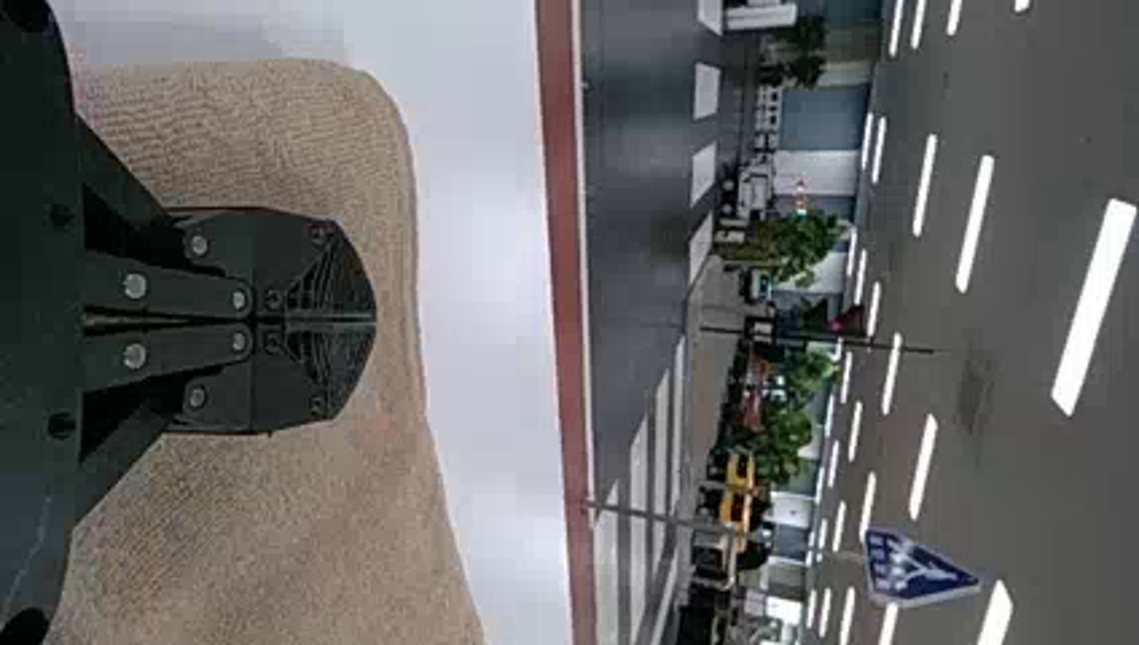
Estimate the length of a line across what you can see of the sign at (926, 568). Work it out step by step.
Physical size ≈ 44.0 cm
Opposite edges: (866, 568), (960, 568)
Apparent size = 960 − 866 = 94 px
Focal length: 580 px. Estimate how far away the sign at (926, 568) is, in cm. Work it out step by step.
Distance = focal length × physical size / apparent size = 580 × 44.0 / 94 = 271.5 cm
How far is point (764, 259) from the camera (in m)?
8.450
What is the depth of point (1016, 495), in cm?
400.6
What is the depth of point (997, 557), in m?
4.187
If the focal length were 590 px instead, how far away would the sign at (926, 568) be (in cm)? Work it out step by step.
Distance = focal length × physical size / apparent size = 590 × 44.0 / 94 = 276.2 cm
